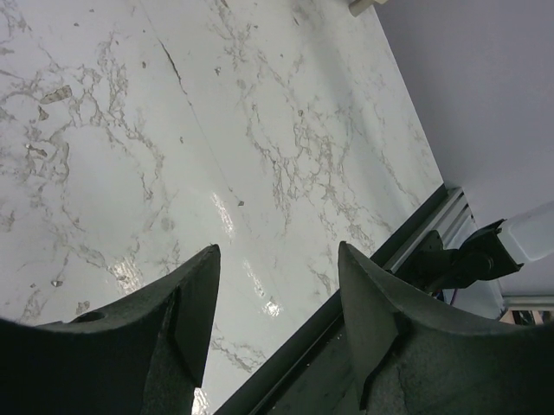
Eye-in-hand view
Q1. Where along the depth axis is the spot at pixel [72, 370], counting from the camera? Tell me briefly.
A1. 49 mm from the camera.

Q2. Please tell me the depth of the spot at pixel [180, 278] as seen from the camera. Tell me briefly.
A2. 99 mm from the camera.

Q3. Depth check: is the spot at pixel [87, 34] in front of the spot at pixel [422, 167] from the camera's point of view?
A3. yes

Q4. what is the distance from camera to the spot at pixel [418, 74] minus the distance to the spot at pixel [77, 274]
Tell me briefly.
A4. By about 475 mm.

Q5. Need depth of the spot at pixel [405, 46] from the camera. Tell me briefly.
A5. Around 703 mm.

